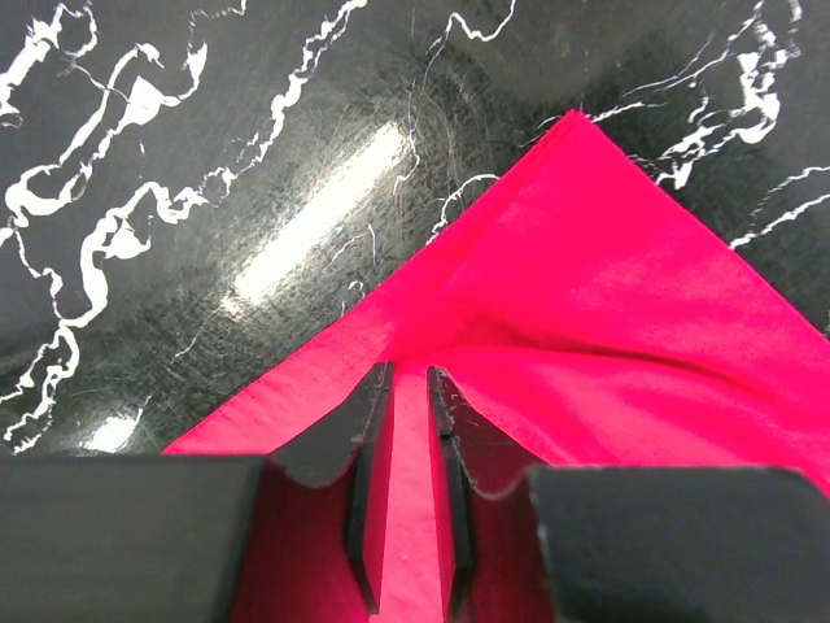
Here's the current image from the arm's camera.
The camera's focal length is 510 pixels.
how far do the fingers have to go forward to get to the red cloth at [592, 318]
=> approx. 5.1 cm
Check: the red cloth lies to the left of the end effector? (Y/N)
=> N
